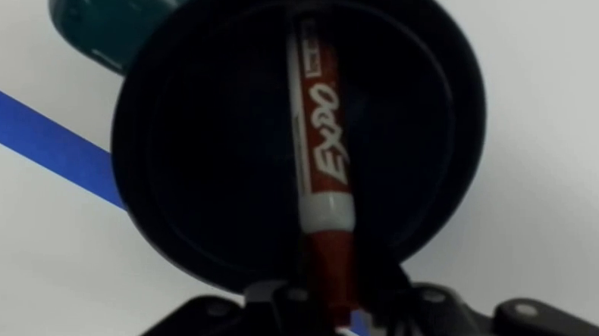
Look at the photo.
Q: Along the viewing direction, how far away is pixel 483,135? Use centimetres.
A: 16.1 cm
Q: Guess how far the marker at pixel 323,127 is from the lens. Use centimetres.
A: 16.7 cm
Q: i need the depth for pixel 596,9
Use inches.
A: 9.5 in
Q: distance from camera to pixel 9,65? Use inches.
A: 8.7 in
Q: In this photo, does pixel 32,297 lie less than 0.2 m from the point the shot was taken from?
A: nope
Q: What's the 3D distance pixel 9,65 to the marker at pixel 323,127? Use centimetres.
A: 14.1 cm
